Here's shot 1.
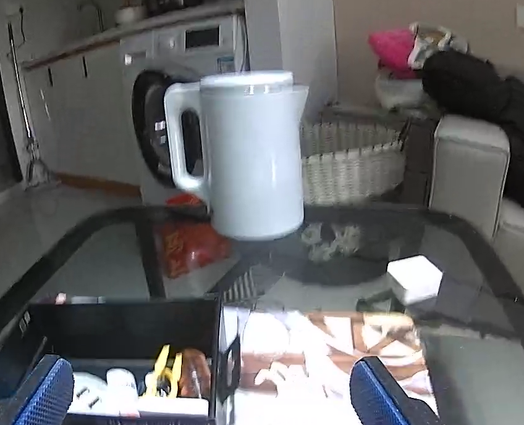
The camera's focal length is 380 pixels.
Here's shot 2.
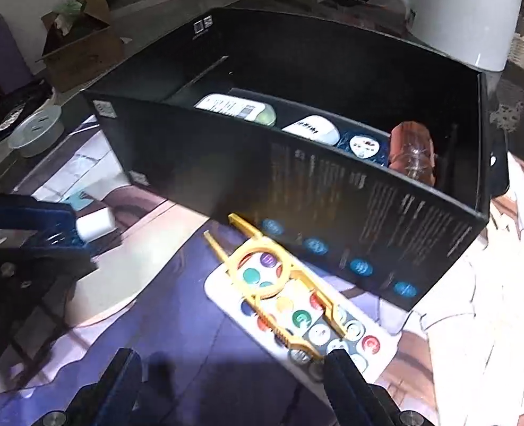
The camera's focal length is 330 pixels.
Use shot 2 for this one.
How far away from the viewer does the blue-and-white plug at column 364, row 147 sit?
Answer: 176 mm
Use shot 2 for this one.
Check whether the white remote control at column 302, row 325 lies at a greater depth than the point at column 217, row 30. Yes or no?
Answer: No
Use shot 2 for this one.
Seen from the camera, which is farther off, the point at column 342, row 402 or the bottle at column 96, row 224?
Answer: The bottle at column 96, row 224
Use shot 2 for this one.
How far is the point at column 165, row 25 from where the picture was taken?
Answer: 1559 mm
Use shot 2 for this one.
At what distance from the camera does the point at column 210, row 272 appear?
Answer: 153 mm
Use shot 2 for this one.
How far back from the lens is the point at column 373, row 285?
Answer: 137 mm
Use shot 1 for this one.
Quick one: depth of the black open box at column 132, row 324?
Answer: 298 mm
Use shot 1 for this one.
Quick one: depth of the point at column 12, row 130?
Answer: 2100 mm
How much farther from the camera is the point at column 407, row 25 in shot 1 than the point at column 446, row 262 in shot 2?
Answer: 1269 mm
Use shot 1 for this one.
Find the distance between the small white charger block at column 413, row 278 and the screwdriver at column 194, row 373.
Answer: 257 mm
